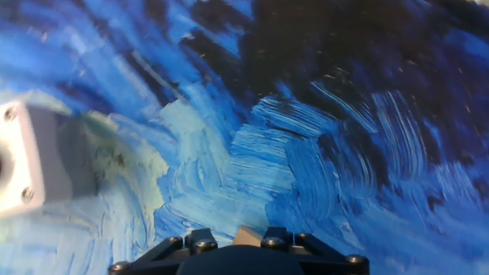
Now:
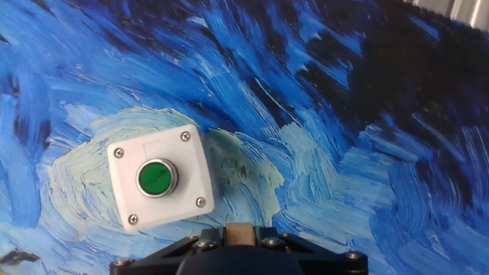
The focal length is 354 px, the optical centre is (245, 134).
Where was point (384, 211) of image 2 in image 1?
[284, 197]
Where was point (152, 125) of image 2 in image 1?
hidden
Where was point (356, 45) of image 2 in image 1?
[246, 6]
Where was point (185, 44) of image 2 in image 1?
[55, 16]
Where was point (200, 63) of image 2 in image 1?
[72, 36]
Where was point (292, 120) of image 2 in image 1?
[177, 97]
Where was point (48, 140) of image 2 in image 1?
out of view
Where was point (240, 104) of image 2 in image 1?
[116, 82]
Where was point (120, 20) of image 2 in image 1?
out of view
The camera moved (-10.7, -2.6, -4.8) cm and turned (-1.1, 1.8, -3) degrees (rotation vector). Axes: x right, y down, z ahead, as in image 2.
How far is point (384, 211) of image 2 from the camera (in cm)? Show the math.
In image 1: (284, 197)
Lens distortion: small
Without the rotation = (284, 197) rotated by (1.1, -1.8, 3) degrees = (270, 191)
Disparity in x = 270 − 384 = -114 px
Pixels from centre = 270 − 245 = 25 px
Depth = (focal length × move right − pixels from centre × move ahead) / disparity = (354 × (-10.7) − 25 × (-4.8)) / (-114) = (-3787.8 − (-120)) / (-114) = -3667.8 / (-114) = 32.2 cm
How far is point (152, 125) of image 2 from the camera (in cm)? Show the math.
In image 1: hidden, so can't triangulate
Depth ≈ 33.5 cm
